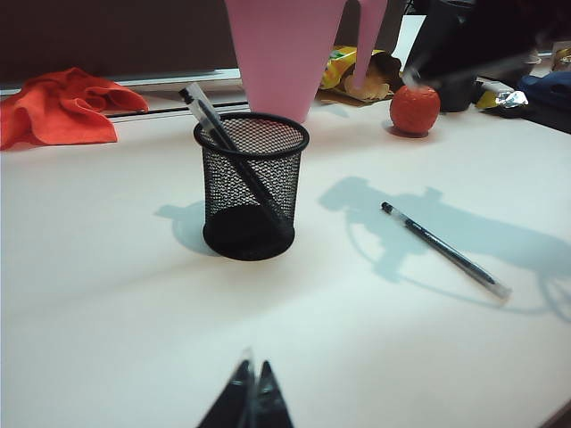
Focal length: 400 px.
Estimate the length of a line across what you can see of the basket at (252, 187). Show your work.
True size ≈ 12.6 cm
Opposite edges: (251, 112), (251, 259)
Size in pixels = 259 - 112 = 147 px
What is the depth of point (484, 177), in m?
0.509
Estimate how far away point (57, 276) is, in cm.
30.3
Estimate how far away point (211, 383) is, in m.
0.242
